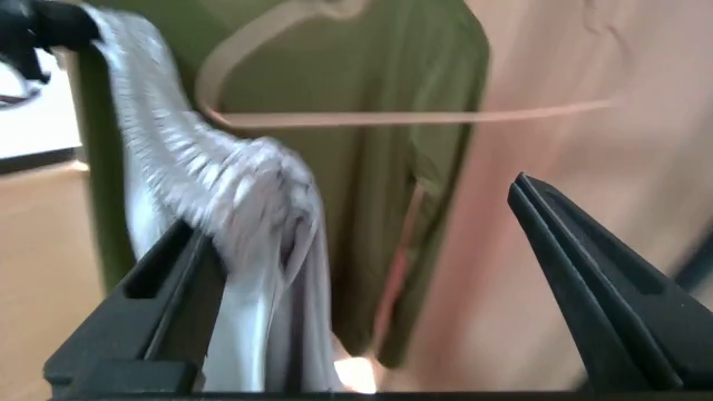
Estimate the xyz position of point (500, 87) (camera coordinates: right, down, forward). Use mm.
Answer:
(205, -163, 505)

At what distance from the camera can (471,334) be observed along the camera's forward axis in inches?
26.53

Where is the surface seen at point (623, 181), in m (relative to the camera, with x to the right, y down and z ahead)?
(0.338, -0.028, 0.450)

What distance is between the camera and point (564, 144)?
480 millimetres

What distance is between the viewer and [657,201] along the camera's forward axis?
17.20 inches

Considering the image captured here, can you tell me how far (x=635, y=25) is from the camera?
0.390 metres

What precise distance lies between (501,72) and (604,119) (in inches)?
5.58

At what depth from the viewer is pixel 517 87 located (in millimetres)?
491

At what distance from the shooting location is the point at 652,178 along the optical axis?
1.416 ft

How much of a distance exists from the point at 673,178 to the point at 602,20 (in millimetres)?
204

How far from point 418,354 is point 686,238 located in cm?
52.6

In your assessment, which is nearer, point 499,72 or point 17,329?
point 499,72

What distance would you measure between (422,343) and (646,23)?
2.123 ft

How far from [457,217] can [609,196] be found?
22.1 cm

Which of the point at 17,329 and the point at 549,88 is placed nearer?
the point at 549,88

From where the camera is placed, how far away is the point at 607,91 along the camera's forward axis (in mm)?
428

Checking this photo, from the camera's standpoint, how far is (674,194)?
42.7 cm

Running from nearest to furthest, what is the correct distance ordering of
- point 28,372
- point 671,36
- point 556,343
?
point 671,36 → point 556,343 → point 28,372

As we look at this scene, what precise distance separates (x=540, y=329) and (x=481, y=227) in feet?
0.615

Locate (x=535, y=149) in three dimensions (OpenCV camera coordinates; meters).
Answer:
(0.254, -0.076, 0.506)

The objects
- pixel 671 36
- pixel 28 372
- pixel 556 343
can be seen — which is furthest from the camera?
pixel 28 372

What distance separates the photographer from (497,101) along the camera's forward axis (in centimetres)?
51.4

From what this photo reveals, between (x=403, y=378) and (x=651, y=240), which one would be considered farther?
(x=403, y=378)
